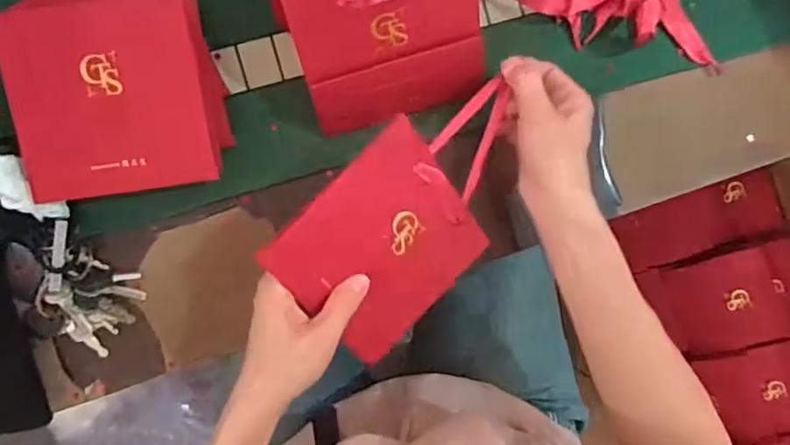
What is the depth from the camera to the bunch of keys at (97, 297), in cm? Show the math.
Edges: (39, 248), (136, 319)
Real size parallel to the image plane: about 10.0 cm
Apparent size = sqrt((136 - 39)^2 + (319 - 248)^2) = 120 px
Focal length: about 550 px
Distance = focal length * real size / apparent size = 550 * 10.0 / 120 = 45.8 cm
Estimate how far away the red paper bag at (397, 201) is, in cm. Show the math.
Edges: (507, 89), (296, 301)
Real size parallel to the image plane: about 22.3 cm
Apparent size = sqrt((507 - 296)^2 + (301 - 89)^2) = 299 px
Distance = focal length * real size / apparent size = 550 * 22.3 / 299 = 41.0 cm
